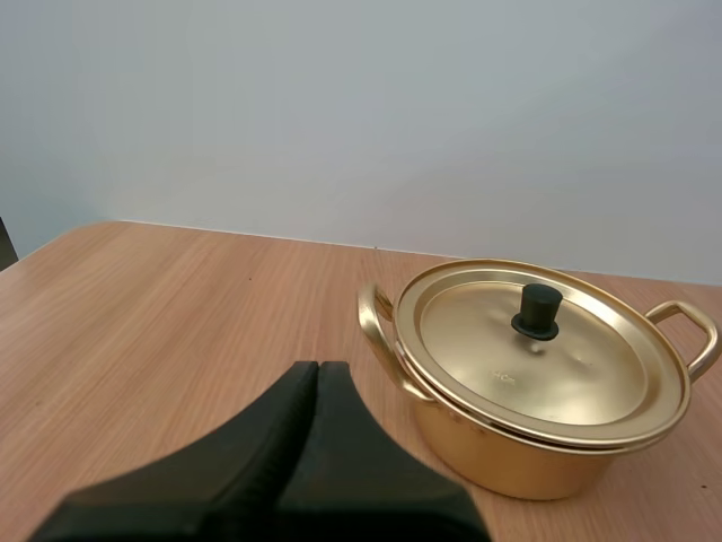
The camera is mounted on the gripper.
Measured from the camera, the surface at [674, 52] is 15.1 inches away.
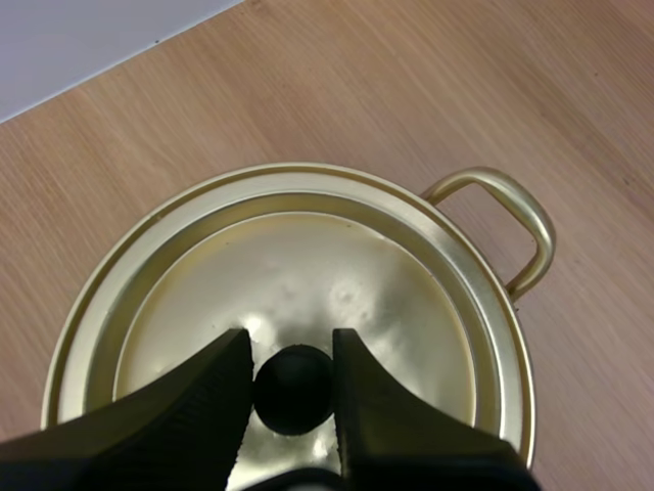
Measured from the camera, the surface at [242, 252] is 6.3 inches away.
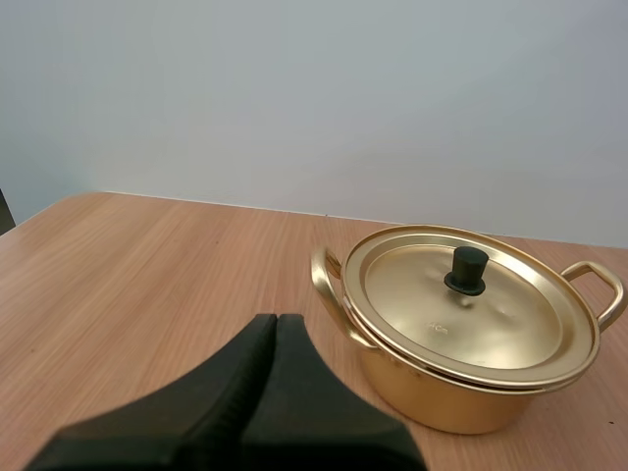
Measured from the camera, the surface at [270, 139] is 17.9 inches away.
